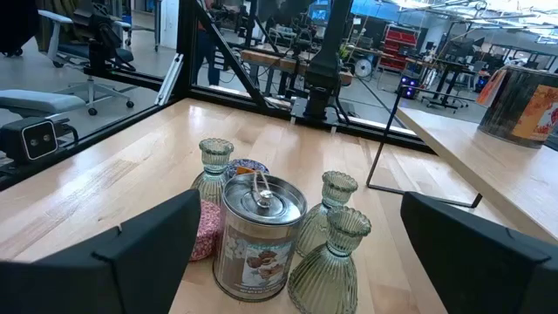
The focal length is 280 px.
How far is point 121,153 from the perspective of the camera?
43.8 cm

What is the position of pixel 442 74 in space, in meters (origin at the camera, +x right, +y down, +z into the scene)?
(2.062, -1.032, 3.513)

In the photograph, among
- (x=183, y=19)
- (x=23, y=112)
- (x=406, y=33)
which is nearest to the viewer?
(x=23, y=112)

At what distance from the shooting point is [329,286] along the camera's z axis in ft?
0.794

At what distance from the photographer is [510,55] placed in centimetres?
328.1

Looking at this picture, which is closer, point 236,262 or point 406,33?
point 236,262

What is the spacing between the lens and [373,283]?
0.302 m

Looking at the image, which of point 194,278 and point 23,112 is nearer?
point 194,278

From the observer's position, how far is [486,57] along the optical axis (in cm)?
334.9

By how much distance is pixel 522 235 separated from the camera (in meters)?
0.071

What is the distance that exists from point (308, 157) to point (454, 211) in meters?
0.475

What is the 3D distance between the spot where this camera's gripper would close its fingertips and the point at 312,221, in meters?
0.220

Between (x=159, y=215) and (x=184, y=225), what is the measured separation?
0.039ft

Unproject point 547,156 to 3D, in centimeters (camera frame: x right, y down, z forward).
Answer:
(33.0, -0.1, 34.2)

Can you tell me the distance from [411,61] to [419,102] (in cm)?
52.2

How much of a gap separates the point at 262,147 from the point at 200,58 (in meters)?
0.736

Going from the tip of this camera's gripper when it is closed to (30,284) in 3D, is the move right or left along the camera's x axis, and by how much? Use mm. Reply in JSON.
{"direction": "left", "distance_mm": 47}

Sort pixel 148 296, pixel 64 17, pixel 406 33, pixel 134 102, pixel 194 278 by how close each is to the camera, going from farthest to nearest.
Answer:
pixel 406 33 > pixel 134 102 > pixel 64 17 > pixel 194 278 > pixel 148 296

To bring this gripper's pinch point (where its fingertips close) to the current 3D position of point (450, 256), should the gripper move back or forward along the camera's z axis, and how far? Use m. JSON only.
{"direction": "back", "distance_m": 0.028}

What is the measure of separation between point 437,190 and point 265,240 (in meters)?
0.450

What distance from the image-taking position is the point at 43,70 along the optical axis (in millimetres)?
2744

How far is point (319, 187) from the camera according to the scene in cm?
46.5

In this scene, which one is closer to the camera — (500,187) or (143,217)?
(143,217)

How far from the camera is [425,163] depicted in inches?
25.82

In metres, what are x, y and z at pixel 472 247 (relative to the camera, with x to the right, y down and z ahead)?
(0.051, 0.023, 0.073)

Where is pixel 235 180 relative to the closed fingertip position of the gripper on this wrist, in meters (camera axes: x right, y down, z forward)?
(-0.047, 0.003, 0.142)

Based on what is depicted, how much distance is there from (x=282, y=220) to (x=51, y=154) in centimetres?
35.5
